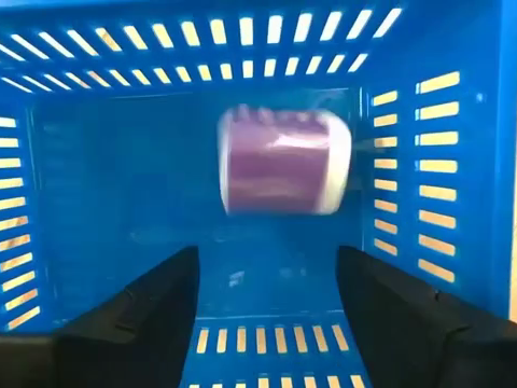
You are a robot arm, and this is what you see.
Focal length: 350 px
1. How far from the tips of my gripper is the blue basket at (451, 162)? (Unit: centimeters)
~5.6cm
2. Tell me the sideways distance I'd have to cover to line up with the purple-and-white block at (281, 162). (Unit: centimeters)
right 0.2cm
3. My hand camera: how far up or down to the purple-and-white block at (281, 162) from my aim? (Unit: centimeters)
up 3.1cm
